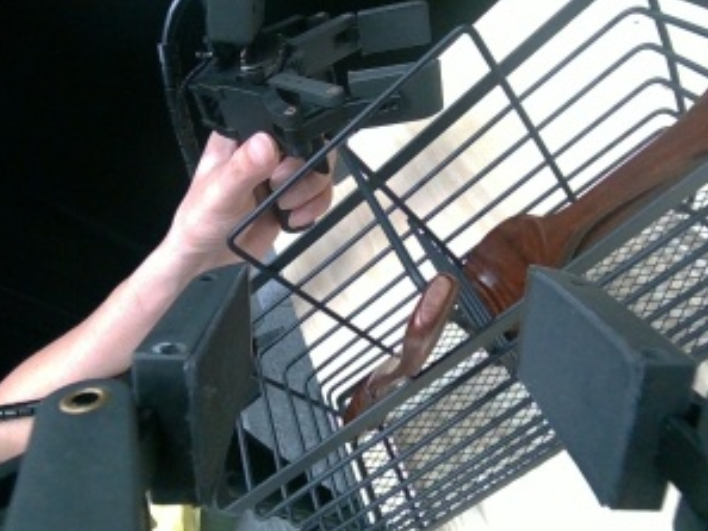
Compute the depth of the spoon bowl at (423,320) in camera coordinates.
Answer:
about 10.5 cm
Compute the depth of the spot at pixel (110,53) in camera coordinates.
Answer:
about 87.1 cm
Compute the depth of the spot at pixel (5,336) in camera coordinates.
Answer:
about 100.3 cm
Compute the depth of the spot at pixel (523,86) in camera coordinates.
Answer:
about 34.4 cm
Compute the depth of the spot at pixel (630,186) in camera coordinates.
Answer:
about 13.7 cm
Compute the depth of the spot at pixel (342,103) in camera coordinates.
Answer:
about 22.3 cm
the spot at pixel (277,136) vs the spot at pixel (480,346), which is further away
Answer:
the spot at pixel (277,136)
